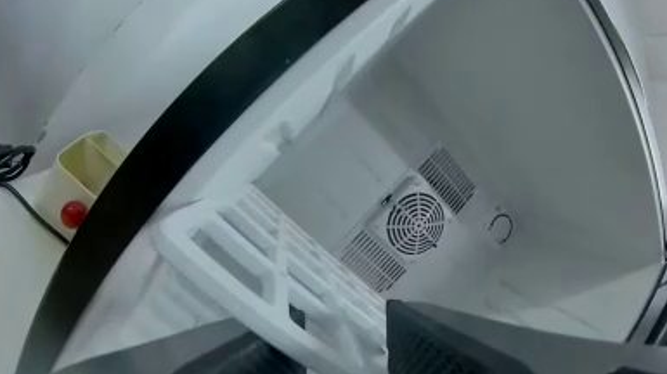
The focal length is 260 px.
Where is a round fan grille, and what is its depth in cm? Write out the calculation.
Position in the image: (411, 220)
Endpoints: (405, 254), (425, 193)
Apparent size = sqrt((425 - 405)^2 + (254 - 193)^2) = 64 px
Physical size ≈ 8.1 cm
Distance from the camera = focal length * physical size / apparent size = 260 * 8.1 / 64 = 32.9 cm
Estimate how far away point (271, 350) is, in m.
0.073
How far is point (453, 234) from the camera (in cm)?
32.9
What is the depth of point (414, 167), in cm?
31.0
